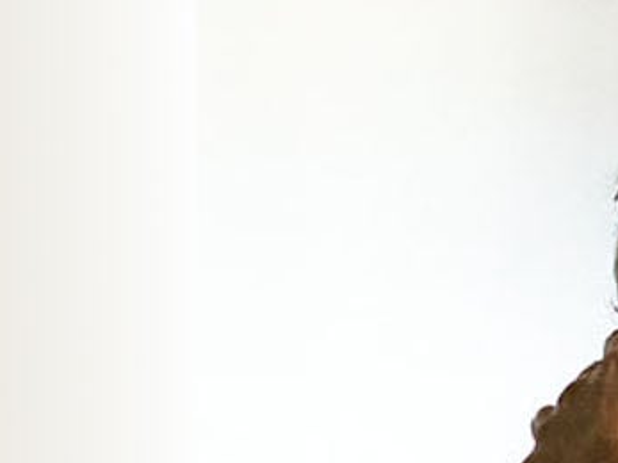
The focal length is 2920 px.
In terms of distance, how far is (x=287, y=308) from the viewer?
11.8 ft

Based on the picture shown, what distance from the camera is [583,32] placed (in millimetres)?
3767

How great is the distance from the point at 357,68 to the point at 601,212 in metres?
0.40

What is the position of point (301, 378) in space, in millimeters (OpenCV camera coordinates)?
(-7, 180, 3599)

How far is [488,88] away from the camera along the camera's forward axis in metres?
3.72

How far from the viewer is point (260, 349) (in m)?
3.58

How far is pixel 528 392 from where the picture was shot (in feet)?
12.3

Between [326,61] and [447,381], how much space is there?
437 mm

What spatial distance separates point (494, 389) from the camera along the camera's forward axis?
372cm

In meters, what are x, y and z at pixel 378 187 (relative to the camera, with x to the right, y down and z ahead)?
(0.09, -0.05, 3.64)

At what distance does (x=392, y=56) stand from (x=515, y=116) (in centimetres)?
20

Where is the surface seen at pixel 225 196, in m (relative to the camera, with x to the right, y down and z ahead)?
(-0.10, -0.04, 3.56)

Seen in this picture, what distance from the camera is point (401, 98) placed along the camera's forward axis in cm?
366

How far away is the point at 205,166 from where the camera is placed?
3.55 metres

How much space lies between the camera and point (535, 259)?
12.3ft

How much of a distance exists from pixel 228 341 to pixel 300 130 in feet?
0.90
